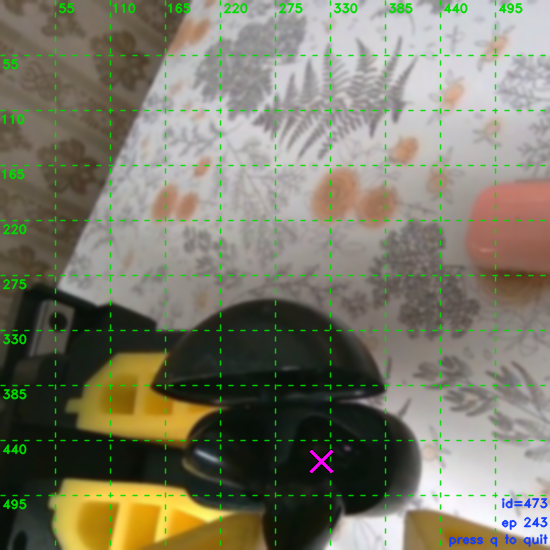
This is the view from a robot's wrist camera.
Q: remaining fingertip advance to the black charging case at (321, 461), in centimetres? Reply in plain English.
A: 0.8 cm forward.
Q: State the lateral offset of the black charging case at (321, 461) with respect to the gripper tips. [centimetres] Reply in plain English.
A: About 0.2 cm to the left, I think.
